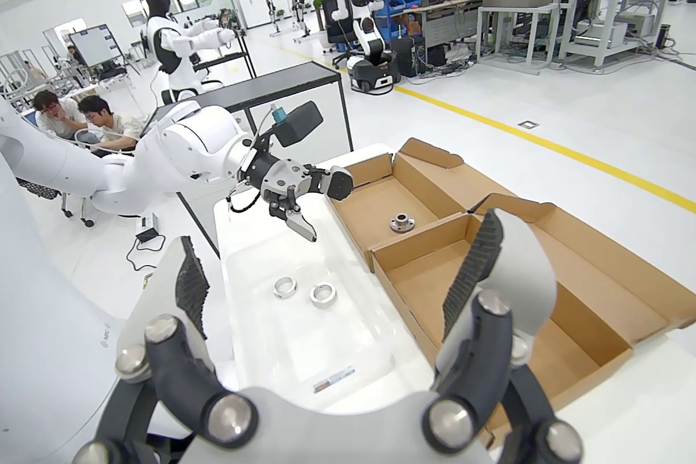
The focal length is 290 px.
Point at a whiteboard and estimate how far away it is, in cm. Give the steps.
Pixel: (97, 45)
Edge pixels: (89, 28), (102, 62)
Size in the image = √((102 − 89)² + (62 − 28)²) = 36 px
Physical size ≈ 51.5 cm
Distance = focal length × physical size / size in the image = 290 × 51.5 / 36 = 414.9 cm
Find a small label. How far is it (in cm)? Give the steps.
Pixel: (348, 371)
Edge pixels: (313, 390), (354, 368)
Size in the image = √((354 − 313)² + (390 − 368)²) = 47 px
Physical size ≈ 6.8 cm
Distance = focal length × physical size / size in the image = 290 × 6.8 / 47 = 42.0 cm
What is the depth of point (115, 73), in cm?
421.8
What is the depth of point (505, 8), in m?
3.377
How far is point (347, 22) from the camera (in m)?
3.958
